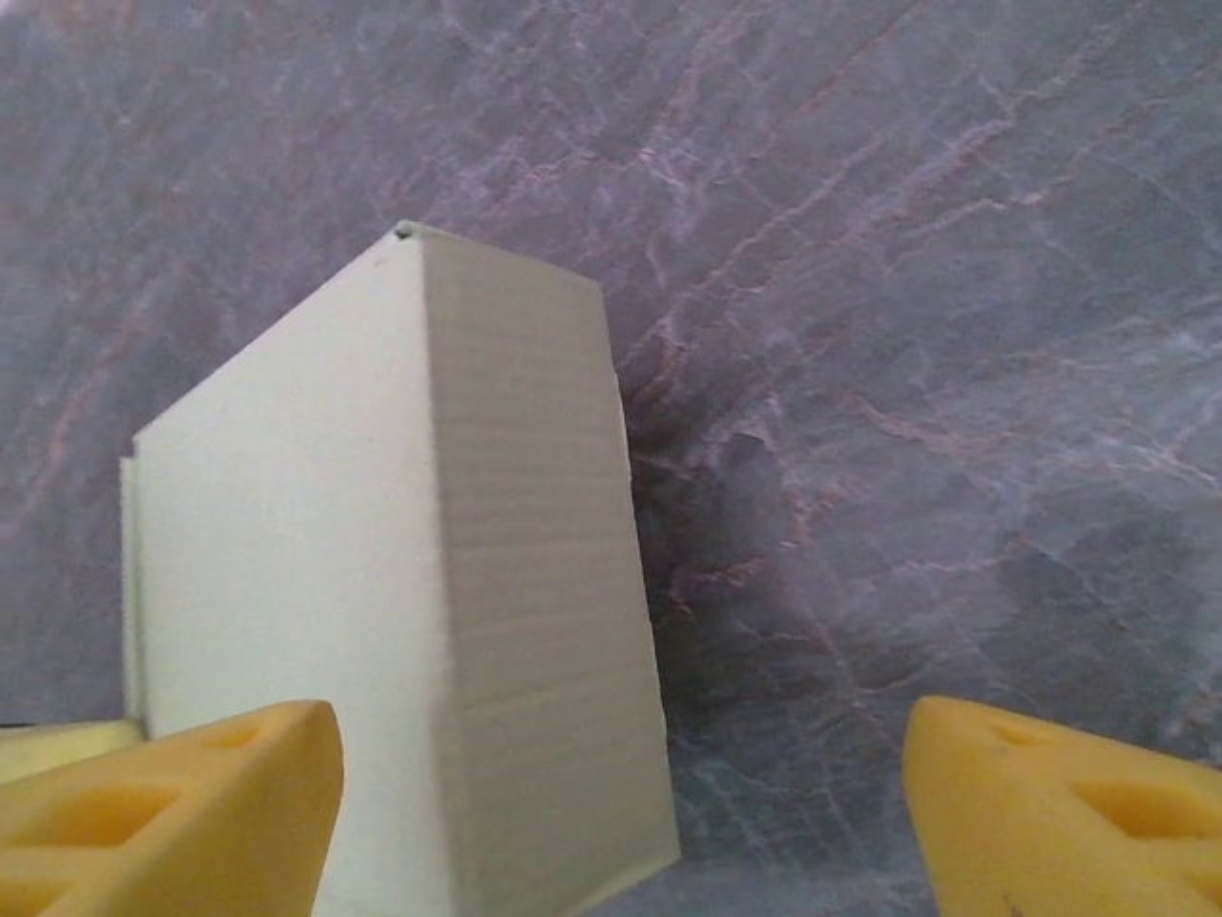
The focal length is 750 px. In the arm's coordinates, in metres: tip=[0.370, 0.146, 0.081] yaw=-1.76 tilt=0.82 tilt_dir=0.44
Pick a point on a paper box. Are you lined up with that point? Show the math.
Paper box: at (379, 516)
Where the gripper would land if lowered vertically: (795, 679)
Gap right in the image ≈ -0.041 m
Gap up in the image ≈ 0.029 m
Image right, in the arm's axes = (cos(yaw), sin(yaw)) = (cos(-1.76), sin(-1.76)) = (-0.188, -0.982)
Image up, in the arm's axes = (-sin(yaw), cos(yaw)) = (0.982, -0.188)
Move = gap right × image right + gap up × image up = -0.041 × (-0.188, -0.982) + 0.029 × (0.982, -0.188) = (0.036, 0.035) m
Target = tip + move = (0.370, 0.146) + (0.036, 0.035) = (0.406, 0.181) m
Distance to move = √(0.036² + 0.035²) = 0.050 m
Lined up (within 0.02 m)? 0.050 ≥ 0.02, so no
